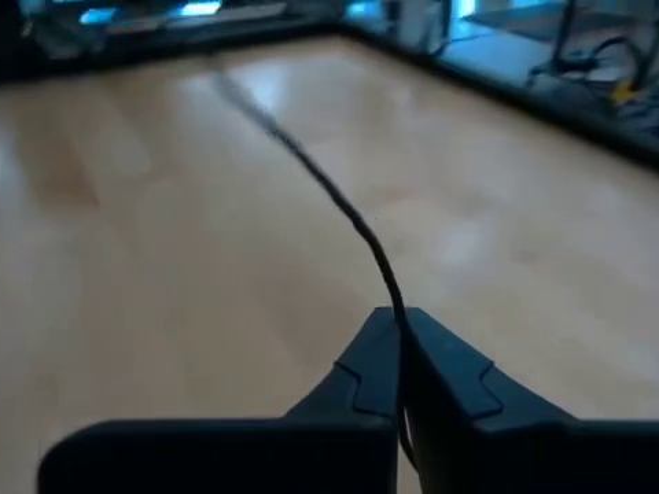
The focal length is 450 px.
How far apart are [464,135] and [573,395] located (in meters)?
0.246

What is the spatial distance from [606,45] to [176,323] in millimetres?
3131

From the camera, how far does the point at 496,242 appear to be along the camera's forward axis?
259 mm

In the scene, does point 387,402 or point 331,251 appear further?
point 331,251

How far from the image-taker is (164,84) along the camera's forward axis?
0.457 metres

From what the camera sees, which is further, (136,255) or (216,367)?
(136,255)

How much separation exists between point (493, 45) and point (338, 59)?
3.302 meters

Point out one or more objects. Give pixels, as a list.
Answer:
- cord (361,225)

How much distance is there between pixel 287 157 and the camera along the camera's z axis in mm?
338

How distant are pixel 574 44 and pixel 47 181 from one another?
3.333 meters

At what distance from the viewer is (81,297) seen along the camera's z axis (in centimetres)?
22.7

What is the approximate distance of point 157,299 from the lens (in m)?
0.226

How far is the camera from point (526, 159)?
33.8 cm

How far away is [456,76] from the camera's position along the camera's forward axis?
456mm

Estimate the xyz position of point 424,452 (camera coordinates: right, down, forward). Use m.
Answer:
(0.017, 0.037, 0.079)

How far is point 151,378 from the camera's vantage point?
190 mm

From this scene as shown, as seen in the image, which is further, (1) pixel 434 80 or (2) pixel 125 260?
(1) pixel 434 80

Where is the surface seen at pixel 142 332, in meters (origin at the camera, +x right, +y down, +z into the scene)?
(-0.085, 0.039, 0.210)
